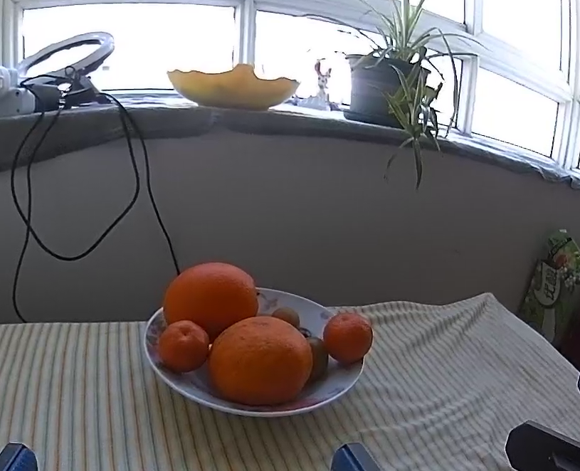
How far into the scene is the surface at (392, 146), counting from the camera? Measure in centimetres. 65.5
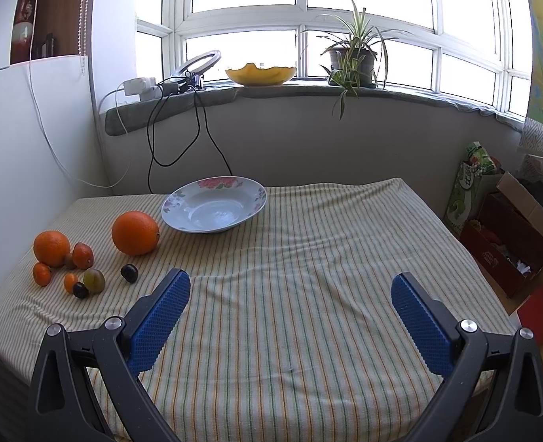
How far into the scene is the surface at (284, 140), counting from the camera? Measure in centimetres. 61.7
